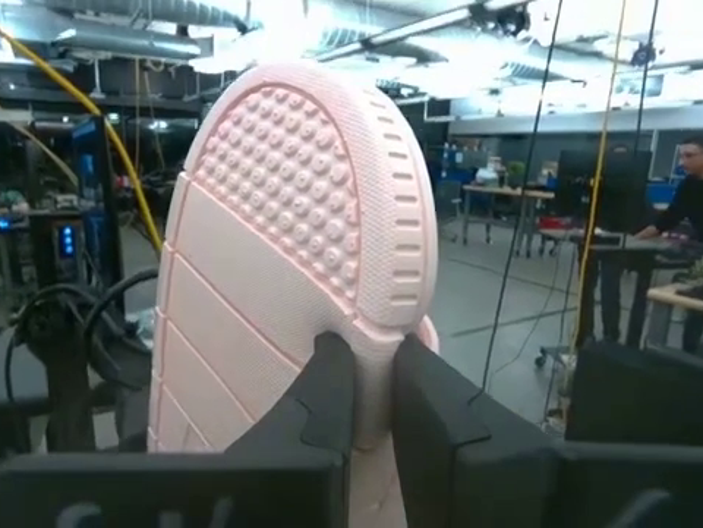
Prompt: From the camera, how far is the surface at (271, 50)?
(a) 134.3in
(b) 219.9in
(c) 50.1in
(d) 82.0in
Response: (b) 219.9in

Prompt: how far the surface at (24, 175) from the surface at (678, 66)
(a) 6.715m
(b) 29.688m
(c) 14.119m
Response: (a) 6.715m

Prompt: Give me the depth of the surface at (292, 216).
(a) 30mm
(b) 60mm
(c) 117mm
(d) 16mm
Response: (c) 117mm

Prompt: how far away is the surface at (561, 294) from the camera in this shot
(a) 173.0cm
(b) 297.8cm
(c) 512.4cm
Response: (c) 512.4cm

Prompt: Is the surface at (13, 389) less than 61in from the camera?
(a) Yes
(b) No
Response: (a) Yes

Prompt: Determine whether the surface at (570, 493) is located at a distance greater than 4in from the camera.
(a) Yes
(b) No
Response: (b) No

